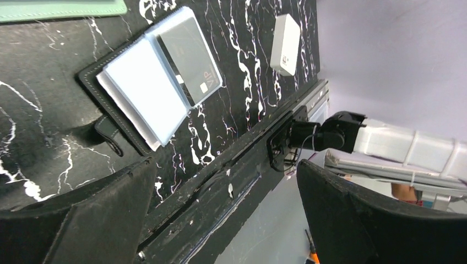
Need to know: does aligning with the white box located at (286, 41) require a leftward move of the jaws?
no
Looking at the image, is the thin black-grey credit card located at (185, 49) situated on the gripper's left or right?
left
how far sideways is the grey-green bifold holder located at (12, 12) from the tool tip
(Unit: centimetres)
left 14.3 centimetres
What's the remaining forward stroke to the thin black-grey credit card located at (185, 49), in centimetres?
15.6 centimetres
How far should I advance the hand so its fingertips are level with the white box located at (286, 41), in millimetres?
344 millimetres
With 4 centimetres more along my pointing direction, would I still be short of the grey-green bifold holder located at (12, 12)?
yes
